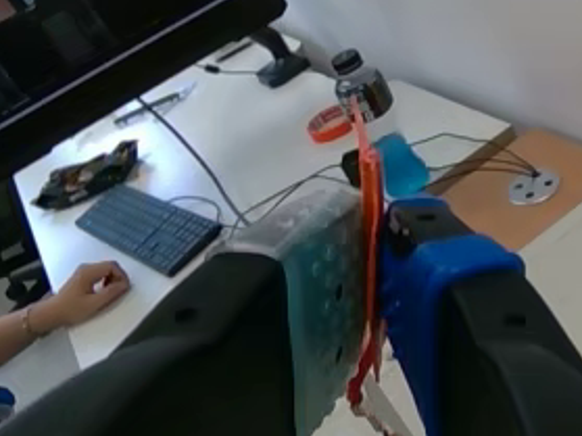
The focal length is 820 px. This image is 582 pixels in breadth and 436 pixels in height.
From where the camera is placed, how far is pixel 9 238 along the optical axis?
2.73 metres

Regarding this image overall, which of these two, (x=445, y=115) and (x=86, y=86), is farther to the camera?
(x=86, y=86)

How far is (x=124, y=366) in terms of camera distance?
0.276 feet

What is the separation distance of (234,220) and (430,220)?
4.063 ft

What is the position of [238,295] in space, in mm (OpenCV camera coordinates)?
(-6, 9, 97)

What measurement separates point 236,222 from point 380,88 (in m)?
0.37

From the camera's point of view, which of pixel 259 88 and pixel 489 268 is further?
pixel 259 88

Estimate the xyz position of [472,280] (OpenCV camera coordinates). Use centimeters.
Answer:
(2.2, 0.8, 9.9)

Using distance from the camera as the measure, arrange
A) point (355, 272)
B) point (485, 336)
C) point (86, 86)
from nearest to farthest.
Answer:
1. point (485, 336)
2. point (355, 272)
3. point (86, 86)

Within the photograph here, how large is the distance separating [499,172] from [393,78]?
0.50 meters

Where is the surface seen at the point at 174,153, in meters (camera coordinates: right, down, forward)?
(-0.224, -0.128, 1.690)

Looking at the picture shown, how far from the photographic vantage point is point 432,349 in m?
0.10

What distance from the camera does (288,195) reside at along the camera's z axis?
1.33 m

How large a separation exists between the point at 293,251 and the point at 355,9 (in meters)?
1.47

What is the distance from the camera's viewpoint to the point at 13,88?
57.34 inches

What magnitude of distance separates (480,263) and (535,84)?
3.506 feet

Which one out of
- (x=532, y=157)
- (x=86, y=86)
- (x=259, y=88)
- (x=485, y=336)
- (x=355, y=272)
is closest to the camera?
(x=485, y=336)

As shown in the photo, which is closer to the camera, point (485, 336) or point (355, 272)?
point (485, 336)

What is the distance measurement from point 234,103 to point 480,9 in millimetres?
756

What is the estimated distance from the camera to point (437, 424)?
107 millimetres

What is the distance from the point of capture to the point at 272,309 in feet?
0.34

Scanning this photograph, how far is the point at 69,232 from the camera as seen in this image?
1.62m

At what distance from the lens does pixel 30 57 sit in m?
1.45
